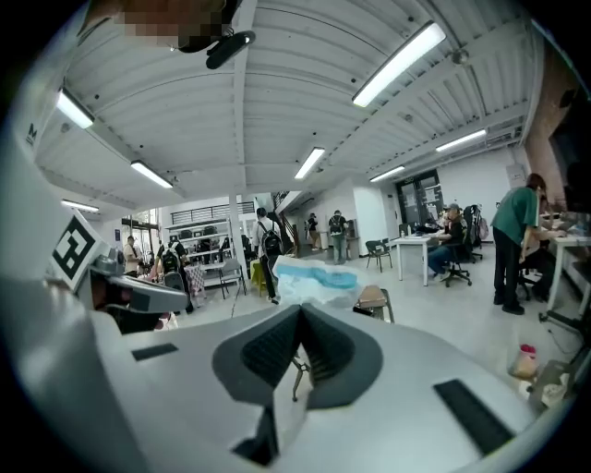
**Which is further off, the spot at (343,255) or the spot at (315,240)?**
It would be the spot at (315,240).

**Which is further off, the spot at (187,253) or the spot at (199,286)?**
It would be the spot at (187,253).

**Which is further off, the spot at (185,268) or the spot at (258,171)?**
It would be the spot at (258,171).

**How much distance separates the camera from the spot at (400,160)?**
Estimated at 3.33 meters.

